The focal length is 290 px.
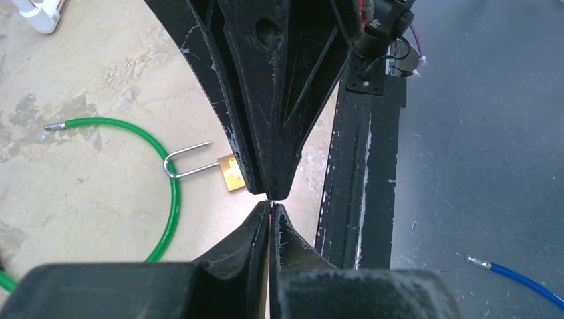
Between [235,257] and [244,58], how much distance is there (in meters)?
0.061

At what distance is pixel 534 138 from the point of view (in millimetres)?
505

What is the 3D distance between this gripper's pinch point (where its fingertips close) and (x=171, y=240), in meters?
0.317

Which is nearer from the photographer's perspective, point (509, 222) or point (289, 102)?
point (289, 102)

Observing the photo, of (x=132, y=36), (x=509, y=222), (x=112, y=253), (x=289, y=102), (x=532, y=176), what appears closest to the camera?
(x=289, y=102)

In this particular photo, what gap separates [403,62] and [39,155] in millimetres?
647

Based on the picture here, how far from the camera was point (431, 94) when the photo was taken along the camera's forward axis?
52.6 centimetres

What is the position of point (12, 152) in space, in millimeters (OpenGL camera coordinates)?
(-430, 15, -444)

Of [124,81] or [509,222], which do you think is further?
[124,81]

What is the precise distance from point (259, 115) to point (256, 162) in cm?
2.6

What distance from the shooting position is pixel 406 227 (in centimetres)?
43.2

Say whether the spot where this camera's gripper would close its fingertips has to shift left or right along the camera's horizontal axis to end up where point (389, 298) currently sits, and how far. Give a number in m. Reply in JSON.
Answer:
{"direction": "right", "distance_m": 0.019}

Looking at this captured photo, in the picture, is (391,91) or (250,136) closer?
(250,136)

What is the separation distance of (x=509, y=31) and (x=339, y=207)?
54.7 cm

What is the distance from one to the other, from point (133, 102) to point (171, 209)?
211 millimetres

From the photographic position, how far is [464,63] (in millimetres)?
558

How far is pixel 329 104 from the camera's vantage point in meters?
0.512

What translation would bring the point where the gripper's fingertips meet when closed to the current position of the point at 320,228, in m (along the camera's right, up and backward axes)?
(0.058, -0.076, -0.279)

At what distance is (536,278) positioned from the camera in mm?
416

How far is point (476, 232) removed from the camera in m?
0.435

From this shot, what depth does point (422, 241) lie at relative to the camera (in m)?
0.425

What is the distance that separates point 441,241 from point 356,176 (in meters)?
0.159

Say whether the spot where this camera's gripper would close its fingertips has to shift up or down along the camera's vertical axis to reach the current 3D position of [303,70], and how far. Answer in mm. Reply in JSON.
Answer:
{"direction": "up", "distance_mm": 61}

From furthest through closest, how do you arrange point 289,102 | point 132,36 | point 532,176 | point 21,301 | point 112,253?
1. point 132,36
2. point 532,176
3. point 112,253
4. point 289,102
5. point 21,301

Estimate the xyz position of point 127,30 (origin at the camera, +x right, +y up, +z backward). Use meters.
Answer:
(-0.308, 0.255, -0.548)

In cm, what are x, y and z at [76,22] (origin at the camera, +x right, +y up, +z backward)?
(-40.6, 27.1, -54.7)

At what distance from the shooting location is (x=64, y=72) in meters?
0.504
